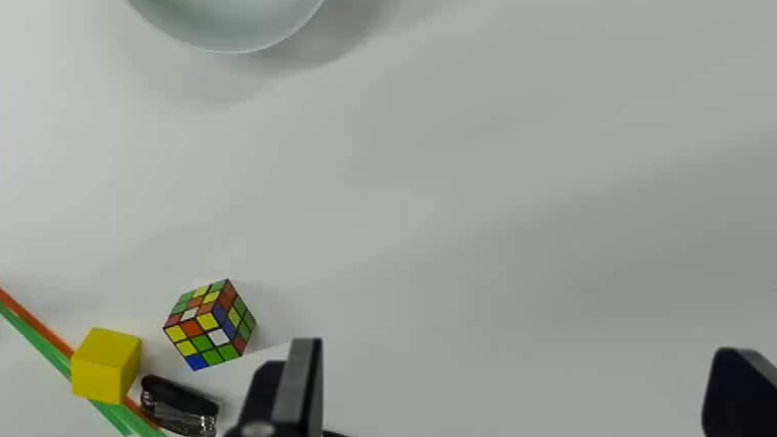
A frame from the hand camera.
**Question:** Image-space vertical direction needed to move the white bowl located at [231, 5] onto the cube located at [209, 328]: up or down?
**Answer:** down

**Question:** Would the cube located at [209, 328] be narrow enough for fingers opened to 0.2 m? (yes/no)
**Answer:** Yes.

